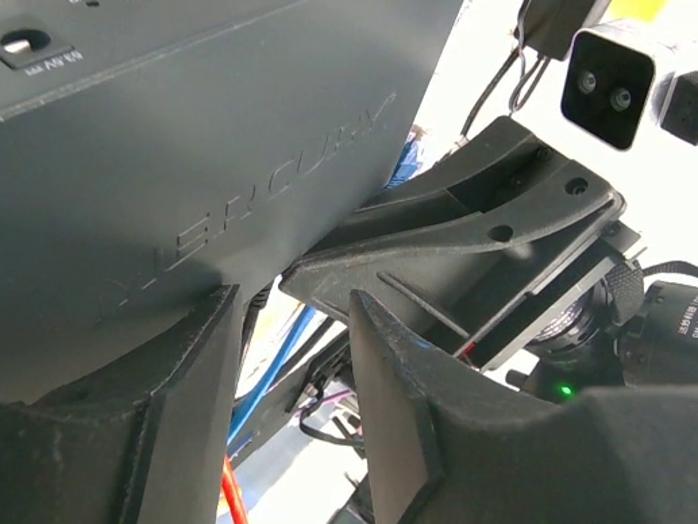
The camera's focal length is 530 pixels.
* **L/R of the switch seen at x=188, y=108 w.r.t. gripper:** left
